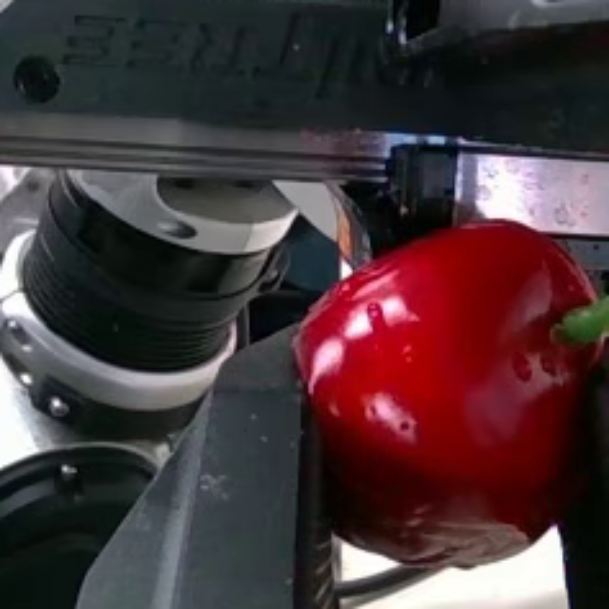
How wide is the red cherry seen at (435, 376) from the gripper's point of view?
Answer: about 2.2 cm
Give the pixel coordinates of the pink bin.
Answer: no pink bin in this image
